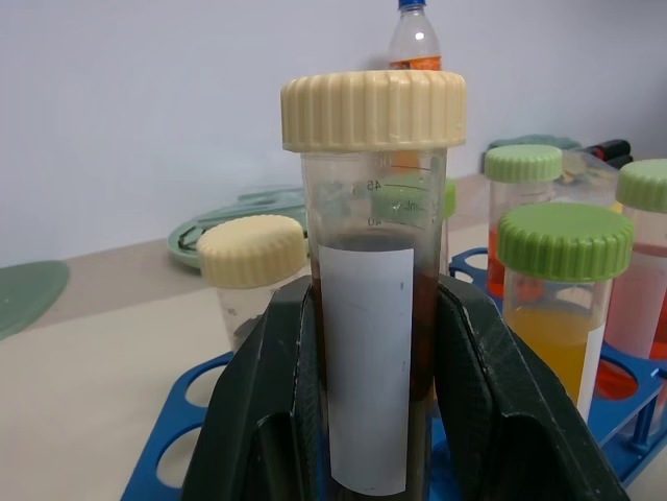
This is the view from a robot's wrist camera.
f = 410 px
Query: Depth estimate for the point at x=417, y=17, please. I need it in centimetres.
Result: Maybe 48.1 cm.
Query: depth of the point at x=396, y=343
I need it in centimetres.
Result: I'd estimate 7.6 cm.
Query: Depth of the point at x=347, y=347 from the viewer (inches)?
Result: 3.1 in, roughly.
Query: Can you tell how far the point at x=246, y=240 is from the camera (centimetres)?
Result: About 12.9 cm from the camera.
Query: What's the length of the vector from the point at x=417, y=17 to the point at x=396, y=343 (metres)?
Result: About 0.505 m.
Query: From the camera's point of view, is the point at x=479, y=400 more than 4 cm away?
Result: yep
